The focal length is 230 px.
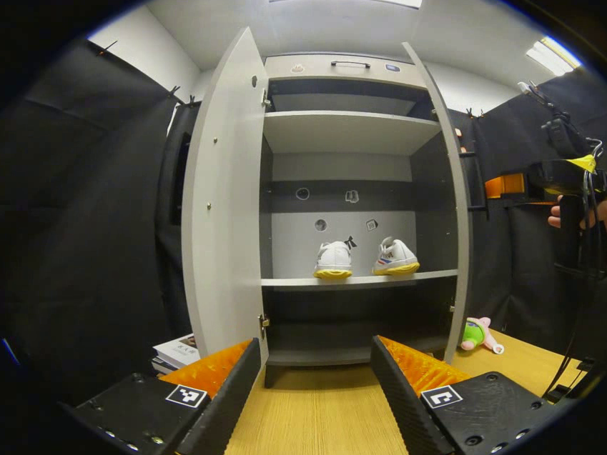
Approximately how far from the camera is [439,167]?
1.705 ft

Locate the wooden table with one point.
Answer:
(317, 431)

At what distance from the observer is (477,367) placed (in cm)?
38.1

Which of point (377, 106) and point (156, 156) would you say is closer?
point (377, 106)

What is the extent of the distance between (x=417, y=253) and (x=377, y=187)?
11.24 inches

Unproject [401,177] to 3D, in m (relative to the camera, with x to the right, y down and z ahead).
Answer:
(0.335, -0.203, 0.725)

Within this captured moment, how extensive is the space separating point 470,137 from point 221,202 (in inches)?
51.38

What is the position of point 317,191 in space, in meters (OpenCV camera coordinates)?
(0.045, -0.132, 0.733)

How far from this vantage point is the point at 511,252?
0.804 meters

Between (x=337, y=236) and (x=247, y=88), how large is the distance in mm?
546

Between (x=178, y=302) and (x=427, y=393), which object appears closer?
(x=427, y=393)

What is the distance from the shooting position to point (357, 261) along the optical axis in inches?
28.25

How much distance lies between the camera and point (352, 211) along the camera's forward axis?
0.726 m

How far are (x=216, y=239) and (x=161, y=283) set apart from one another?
843 mm

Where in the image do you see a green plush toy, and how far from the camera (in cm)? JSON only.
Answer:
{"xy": [476, 334], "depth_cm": 45.2}

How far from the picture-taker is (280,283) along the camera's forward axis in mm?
466

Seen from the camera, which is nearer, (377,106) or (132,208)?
(377,106)

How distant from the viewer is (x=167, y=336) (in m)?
0.826

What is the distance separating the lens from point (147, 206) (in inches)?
33.32

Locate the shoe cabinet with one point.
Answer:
(339, 68)
